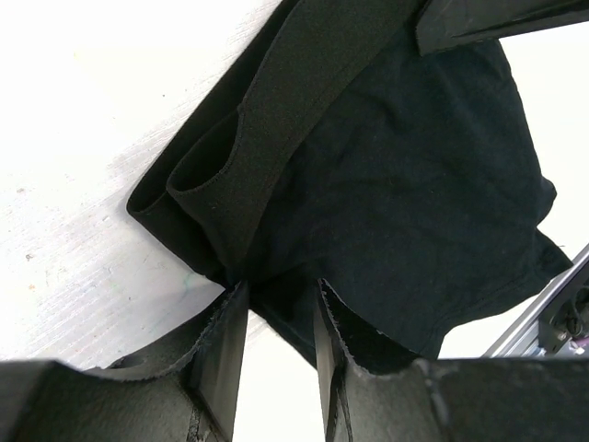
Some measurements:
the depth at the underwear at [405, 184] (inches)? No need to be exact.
7
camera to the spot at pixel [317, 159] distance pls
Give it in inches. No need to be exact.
6
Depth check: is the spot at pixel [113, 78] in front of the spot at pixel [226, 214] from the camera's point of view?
yes
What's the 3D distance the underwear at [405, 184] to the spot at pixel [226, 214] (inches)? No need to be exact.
4
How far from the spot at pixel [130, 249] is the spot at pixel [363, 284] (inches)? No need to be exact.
4
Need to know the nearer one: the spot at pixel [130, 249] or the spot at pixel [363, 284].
spot at pixel [130, 249]
